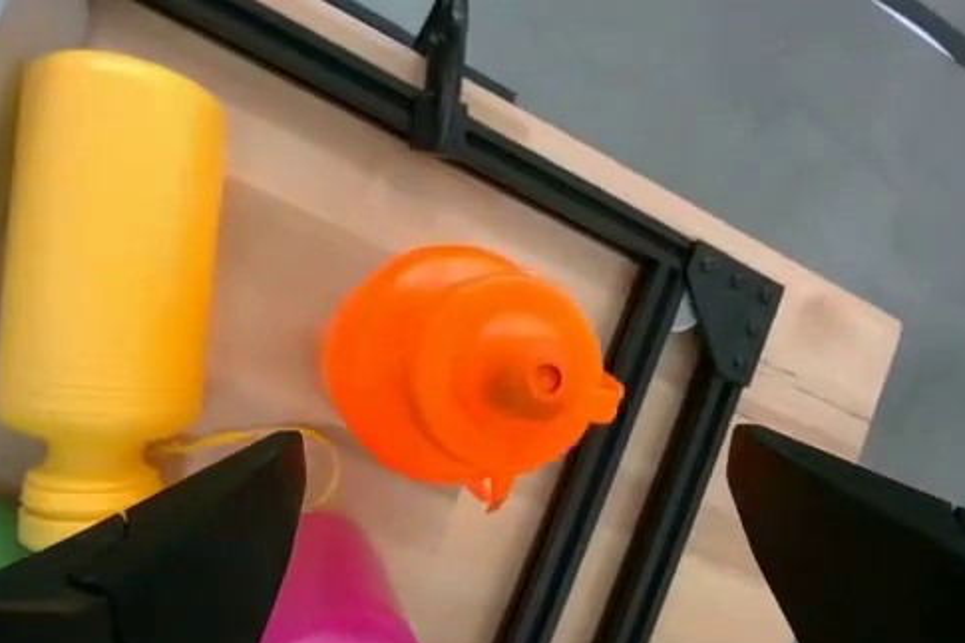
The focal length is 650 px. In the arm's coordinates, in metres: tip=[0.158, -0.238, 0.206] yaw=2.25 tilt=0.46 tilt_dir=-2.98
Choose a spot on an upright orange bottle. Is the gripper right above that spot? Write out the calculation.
Upright orange bottle: at (474, 389)
Going straight down, the gripper lands at: (483, 445)
Error right in the image ≈ -0.003 m
Error up in the image ≈ 0.013 m
Image right, in the arm's axes = (cos(yaw), sin(yaw)) = (cos(2.25), sin(2.25)) = (-0.628, 0.778)
Image up, in the arm's axes = (-sin(yaw), cos(yaw)) = (-0.778, -0.628)
Move = error right × image right + error up × image up = -0.003 × (-0.628, 0.778) + 0.013 × (-0.778, -0.628) = (-0.008, -0.010) m
New position = tip + move = (0.158, -0.238) + (-0.008, -0.010) = (0.150, -0.248) m
Length of the move = √((-0.008)² + (-0.010)²) = 0.013 m
Lined up (within 0.02 m)? 0.013 < 0.02, so yes
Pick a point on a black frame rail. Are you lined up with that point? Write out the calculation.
Black frame rail: at (578, 488)
Going straight down, the gripper lands at: (483, 445)
Error right in the image ≈ 0.094 m
Error up in the image ≈ -0.041 m
Image right, in the arm's axes = (cos(yaw), sin(yaw)) = (cos(2.25), sin(2.25)) = (-0.628, 0.778)
Image up, in the arm's axes = (-sin(yaw), cos(yaw)) = (-0.778, -0.628)
Move = error right × image right + error up × image up = 0.094 × (-0.628, 0.778) + (-0.041) × (-0.778, -0.628) = (-0.027, 0.099) m
New position = tip + move = (0.158, -0.238) + (-0.027, 0.099) = (0.131, -0.139) m
Length of the move = √((-0.027)² + 0.099²) = 0.103 m
Lined up (within 0.02 m)? 0.103 ≥ 0.02, so no
